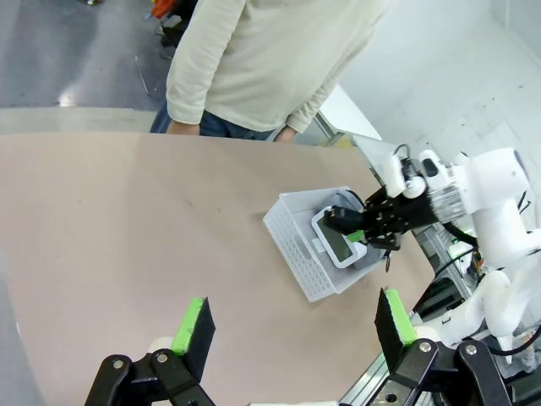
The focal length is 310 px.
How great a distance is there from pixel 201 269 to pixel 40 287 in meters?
0.244

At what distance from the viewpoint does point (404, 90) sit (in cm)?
283.7

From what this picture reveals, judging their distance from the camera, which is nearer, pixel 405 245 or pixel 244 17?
pixel 244 17

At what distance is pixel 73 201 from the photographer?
15.12 inches

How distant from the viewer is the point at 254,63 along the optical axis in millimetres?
619

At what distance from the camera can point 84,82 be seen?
164.9cm

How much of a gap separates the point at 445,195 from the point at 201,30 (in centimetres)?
52.6

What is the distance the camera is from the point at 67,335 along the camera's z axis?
0.929ft

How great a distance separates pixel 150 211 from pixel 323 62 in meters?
0.526

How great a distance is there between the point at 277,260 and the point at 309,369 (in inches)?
8.29

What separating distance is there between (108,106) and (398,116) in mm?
2796

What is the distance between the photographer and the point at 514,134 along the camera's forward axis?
2.253 metres

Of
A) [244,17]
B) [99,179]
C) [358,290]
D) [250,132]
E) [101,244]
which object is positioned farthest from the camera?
[250,132]

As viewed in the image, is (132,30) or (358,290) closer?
(358,290)

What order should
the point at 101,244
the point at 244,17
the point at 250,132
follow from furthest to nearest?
the point at 250,132, the point at 244,17, the point at 101,244

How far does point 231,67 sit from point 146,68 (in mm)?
1925

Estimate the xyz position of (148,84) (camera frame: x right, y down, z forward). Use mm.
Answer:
(-907, -918, 2033)

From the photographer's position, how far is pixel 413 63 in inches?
97.97

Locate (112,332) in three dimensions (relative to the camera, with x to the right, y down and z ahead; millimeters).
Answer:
(-196, 155, 322)

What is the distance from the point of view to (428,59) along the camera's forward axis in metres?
2.481

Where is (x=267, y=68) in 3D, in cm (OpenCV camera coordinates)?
(-0.6, -30.8, 63.5)

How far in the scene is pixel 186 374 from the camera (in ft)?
0.292

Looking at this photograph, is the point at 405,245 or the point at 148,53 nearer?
the point at 405,245
